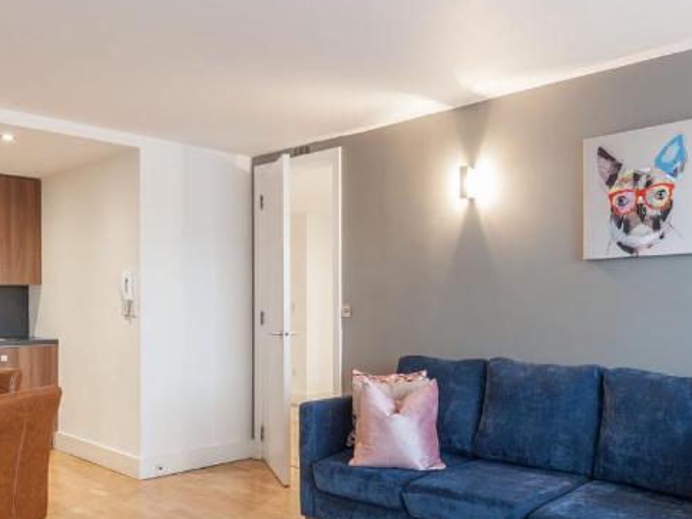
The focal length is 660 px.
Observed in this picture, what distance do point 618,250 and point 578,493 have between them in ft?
4.08

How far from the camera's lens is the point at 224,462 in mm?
5278

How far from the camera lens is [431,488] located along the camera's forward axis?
287 centimetres

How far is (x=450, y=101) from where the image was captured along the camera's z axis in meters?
3.98

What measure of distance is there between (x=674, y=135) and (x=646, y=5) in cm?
66

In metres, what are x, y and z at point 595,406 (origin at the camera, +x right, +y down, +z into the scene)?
(1.22, 0.72, 3.06)

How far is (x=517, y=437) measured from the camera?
3.20 meters

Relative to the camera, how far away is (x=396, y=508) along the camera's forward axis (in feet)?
9.90

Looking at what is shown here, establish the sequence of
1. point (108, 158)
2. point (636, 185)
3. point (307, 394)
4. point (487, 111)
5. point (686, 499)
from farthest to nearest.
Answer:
point (307, 394) → point (108, 158) → point (487, 111) → point (636, 185) → point (686, 499)

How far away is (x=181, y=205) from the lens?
5251mm

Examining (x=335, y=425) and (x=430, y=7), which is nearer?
(x=430, y=7)

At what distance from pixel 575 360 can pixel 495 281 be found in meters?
0.68

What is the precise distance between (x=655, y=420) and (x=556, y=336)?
0.82 meters

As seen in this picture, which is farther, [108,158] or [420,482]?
[108,158]

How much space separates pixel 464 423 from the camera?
137 inches

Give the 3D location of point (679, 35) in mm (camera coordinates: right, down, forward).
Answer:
(1543, -1024, 2979)

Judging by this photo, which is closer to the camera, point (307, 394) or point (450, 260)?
point (450, 260)

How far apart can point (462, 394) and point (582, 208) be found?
120 centimetres

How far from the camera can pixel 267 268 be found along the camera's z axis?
204 inches

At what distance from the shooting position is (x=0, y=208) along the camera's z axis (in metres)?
6.08

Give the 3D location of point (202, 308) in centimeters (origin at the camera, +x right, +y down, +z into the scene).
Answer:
(-110, 41, 529)

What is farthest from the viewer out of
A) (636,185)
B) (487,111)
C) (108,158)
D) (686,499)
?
(108,158)

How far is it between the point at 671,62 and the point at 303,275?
625 cm
